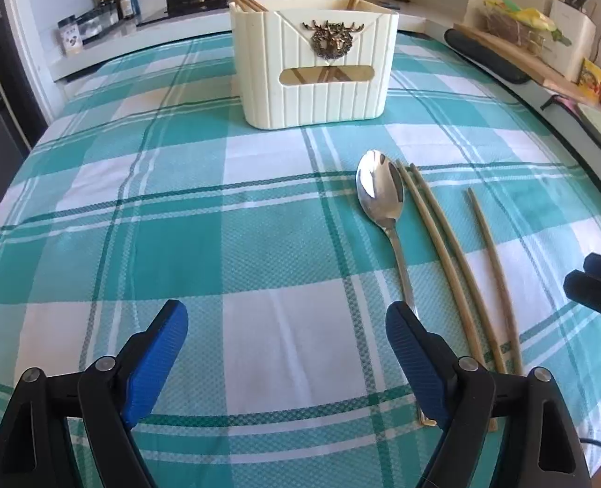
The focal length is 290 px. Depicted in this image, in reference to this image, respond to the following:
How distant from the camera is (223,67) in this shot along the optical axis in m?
0.393

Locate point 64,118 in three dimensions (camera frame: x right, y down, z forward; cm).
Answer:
(-39.7, -20.6, 33.1)

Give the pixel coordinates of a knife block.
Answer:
(571, 35)

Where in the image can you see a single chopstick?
[491, 245]

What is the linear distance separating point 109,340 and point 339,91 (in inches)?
11.45

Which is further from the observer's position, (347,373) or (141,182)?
(141,182)

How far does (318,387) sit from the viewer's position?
5.67 inches

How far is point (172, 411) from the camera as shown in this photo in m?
0.130

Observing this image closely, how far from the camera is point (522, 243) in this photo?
202 mm

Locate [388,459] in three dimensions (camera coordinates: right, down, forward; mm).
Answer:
(48, 116, 117)

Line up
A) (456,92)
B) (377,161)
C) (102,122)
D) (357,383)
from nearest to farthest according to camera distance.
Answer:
1. (357,383)
2. (377,161)
3. (102,122)
4. (456,92)

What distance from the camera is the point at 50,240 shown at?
0.191 meters

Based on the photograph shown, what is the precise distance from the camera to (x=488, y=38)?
42.9 cm

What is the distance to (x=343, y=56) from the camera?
0.225m

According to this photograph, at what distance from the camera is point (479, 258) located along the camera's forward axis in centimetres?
19.3

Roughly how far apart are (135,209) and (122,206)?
16 mm

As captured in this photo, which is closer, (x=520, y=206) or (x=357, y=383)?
(x=357, y=383)

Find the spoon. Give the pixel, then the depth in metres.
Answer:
[381,194], 0.210 metres

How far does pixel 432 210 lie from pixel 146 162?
269mm

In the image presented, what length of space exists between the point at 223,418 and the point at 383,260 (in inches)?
5.55

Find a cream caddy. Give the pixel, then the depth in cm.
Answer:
[315, 68], 23.1 cm
